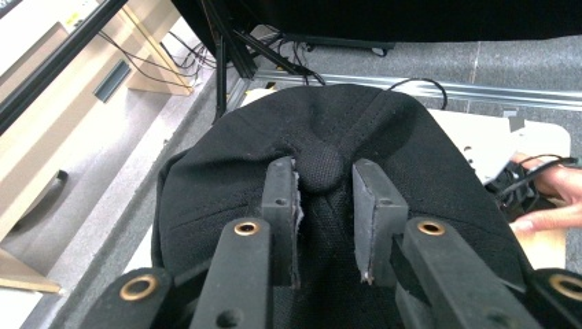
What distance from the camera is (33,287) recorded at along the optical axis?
47.69 inches

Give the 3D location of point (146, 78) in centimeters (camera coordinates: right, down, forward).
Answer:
(-86.0, -51.0, 175.8)

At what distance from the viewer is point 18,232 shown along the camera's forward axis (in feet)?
5.141

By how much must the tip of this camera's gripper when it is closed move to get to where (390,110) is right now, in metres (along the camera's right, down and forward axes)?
(0.034, -0.031, 0.017)

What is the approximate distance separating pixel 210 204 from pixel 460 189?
93 millimetres

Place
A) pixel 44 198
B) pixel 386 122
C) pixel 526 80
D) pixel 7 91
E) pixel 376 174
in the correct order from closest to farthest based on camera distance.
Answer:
pixel 376 174 → pixel 386 122 → pixel 7 91 → pixel 526 80 → pixel 44 198

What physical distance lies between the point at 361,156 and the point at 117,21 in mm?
1549

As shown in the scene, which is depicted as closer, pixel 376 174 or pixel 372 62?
pixel 376 174

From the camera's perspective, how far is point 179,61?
5.950 ft

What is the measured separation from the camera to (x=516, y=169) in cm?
34.1

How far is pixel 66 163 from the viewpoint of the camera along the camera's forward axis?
5.720ft

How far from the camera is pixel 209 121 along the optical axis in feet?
5.283

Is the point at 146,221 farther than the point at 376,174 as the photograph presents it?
Yes

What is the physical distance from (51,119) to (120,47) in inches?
16.71

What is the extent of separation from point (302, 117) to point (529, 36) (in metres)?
1.435

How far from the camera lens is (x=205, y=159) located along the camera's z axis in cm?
12.9

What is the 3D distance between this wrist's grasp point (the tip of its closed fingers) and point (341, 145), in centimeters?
1.8

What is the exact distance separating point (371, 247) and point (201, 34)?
1502mm

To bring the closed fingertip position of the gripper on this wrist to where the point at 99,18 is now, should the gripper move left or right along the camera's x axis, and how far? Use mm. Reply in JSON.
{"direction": "left", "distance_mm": 635}

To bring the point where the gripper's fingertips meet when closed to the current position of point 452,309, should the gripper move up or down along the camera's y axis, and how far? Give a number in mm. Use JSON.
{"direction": "down", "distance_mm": 17}

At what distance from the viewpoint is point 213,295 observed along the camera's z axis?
52 millimetres

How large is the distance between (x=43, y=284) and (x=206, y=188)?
1.595 meters

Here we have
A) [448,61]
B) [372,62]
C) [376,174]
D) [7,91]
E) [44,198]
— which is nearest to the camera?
[376,174]

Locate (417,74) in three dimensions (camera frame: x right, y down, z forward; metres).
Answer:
(0.577, -0.411, 1.352)

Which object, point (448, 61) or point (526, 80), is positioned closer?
point (526, 80)

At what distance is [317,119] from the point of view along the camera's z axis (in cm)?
13.2

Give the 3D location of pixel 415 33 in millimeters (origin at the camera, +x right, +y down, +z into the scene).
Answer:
(537, -569, 1283)
